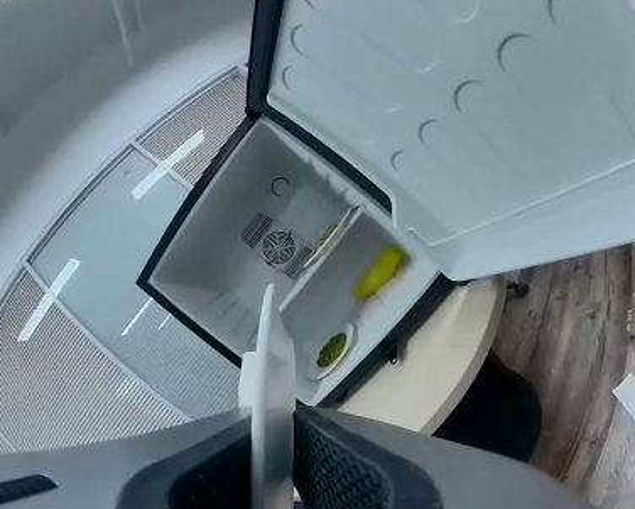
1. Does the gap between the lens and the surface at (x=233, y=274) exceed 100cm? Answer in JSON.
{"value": false}
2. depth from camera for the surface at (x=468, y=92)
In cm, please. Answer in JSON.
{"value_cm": 20.6}
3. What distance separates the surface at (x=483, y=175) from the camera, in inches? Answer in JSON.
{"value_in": 10.0}
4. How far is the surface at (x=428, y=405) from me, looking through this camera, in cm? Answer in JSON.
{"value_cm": 30.9}
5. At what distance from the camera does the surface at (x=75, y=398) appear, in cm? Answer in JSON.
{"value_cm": 100.0}
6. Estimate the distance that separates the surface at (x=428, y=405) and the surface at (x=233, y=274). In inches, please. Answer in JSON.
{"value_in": 20.6}
